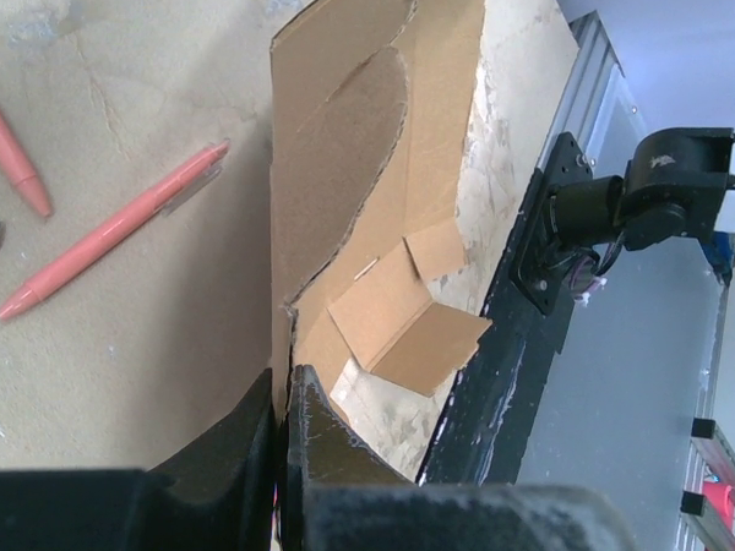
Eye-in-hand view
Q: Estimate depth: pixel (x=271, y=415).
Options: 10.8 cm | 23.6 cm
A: 10.8 cm
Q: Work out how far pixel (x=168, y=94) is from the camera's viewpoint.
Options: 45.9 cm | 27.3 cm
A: 27.3 cm
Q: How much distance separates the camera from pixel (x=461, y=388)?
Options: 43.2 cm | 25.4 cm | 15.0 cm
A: 43.2 cm
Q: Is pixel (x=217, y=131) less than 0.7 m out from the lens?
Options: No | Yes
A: Yes
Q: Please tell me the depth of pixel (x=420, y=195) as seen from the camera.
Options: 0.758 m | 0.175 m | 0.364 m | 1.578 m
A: 0.364 m
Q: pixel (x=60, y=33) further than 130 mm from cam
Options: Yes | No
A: Yes
